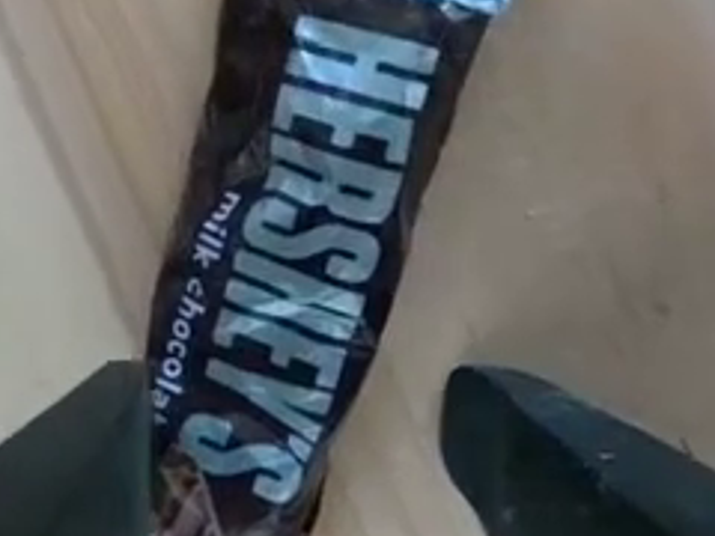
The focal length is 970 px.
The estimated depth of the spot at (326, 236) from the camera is 10.7 cm.
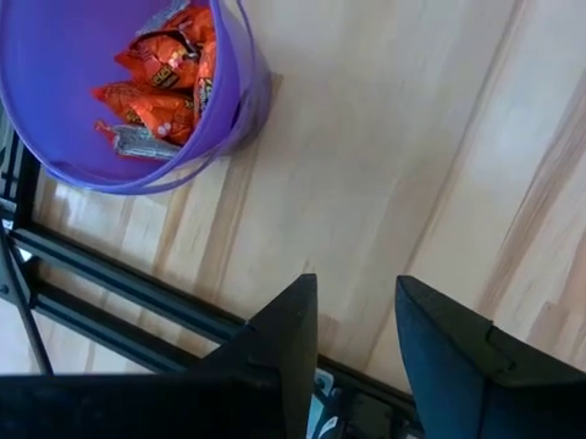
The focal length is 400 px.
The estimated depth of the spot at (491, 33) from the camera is 25.9 cm.
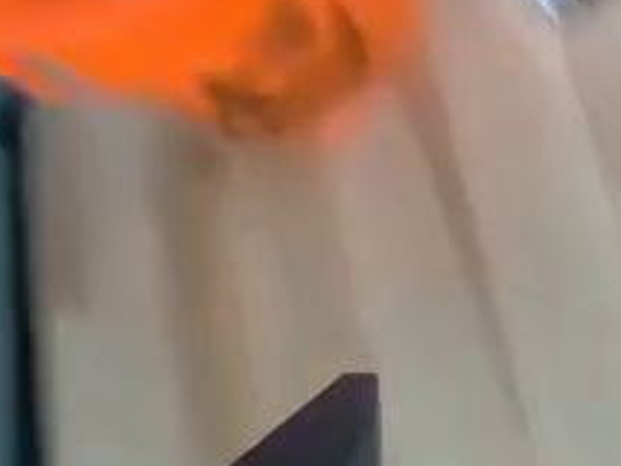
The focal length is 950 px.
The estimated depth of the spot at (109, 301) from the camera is 38.4 cm.
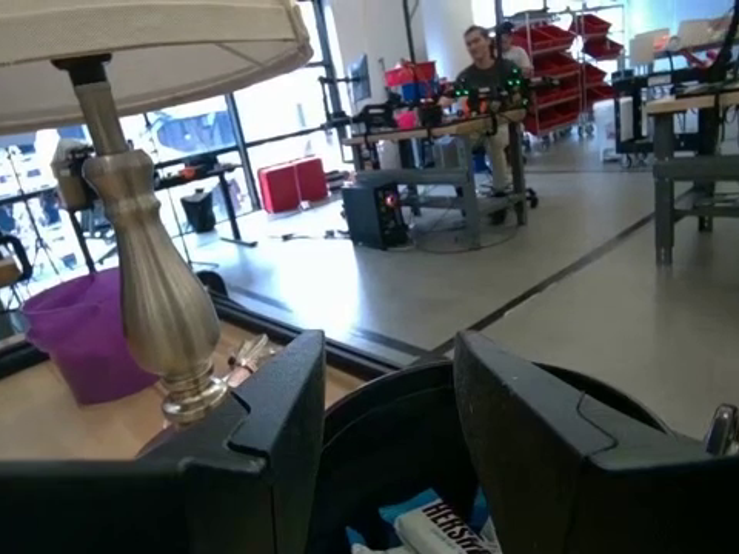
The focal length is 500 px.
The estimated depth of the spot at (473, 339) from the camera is 9.9 cm.
